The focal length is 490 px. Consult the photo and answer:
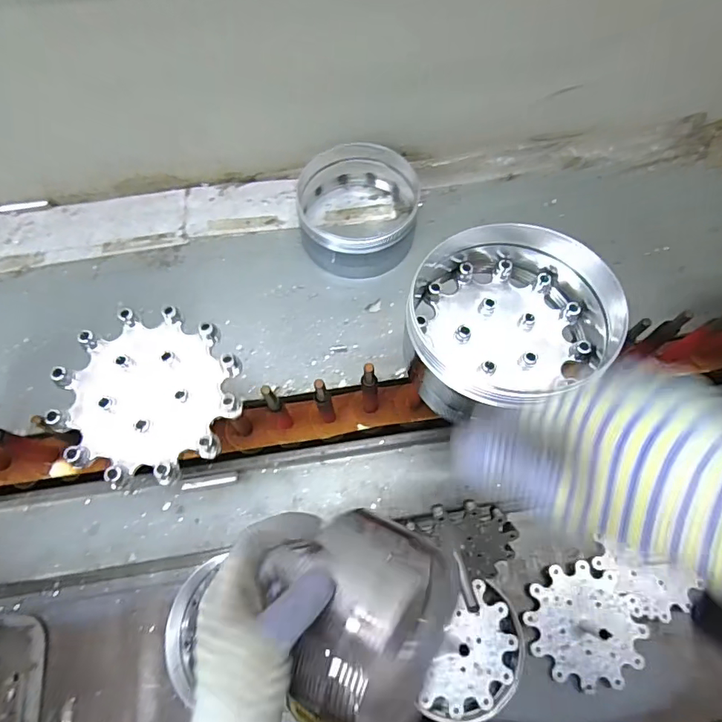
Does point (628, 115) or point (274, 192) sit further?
point (628, 115)

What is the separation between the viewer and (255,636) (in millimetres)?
291

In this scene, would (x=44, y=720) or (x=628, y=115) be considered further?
(x=628, y=115)

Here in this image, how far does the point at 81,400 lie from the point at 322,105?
51.8 cm

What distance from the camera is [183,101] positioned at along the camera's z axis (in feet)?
2.041

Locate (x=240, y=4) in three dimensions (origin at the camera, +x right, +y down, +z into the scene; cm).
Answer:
(-14.5, -42.6, 58.3)

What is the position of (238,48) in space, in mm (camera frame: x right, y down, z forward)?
(-153, -391, 610)

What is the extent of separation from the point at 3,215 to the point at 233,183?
322mm

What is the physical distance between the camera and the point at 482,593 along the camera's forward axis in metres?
0.598

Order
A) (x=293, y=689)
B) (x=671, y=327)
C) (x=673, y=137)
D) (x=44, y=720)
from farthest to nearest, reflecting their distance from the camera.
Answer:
(x=673, y=137) → (x=44, y=720) → (x=671, y=327) → (x=293, y=689)

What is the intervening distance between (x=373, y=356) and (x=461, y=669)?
15.03 inches

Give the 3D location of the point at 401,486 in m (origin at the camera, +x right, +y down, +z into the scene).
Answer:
(0.046, 0.142, 0.550)

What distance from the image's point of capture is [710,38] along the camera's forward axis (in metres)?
0.704

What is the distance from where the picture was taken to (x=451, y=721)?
1.811 ft

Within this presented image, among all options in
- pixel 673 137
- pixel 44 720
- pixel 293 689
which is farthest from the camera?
pixel 673 137

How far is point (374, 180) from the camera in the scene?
70.4 cm

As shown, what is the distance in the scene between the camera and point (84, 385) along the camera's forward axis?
16.01 inches

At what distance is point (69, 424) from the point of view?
0.388 meters

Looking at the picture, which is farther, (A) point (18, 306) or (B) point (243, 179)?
(B) point (243, 179)

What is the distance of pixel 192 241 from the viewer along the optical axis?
0.672 meters

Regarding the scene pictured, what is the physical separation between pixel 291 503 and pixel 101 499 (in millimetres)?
214

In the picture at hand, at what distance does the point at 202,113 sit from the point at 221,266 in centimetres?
19.9

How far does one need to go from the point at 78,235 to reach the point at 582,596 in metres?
0.834
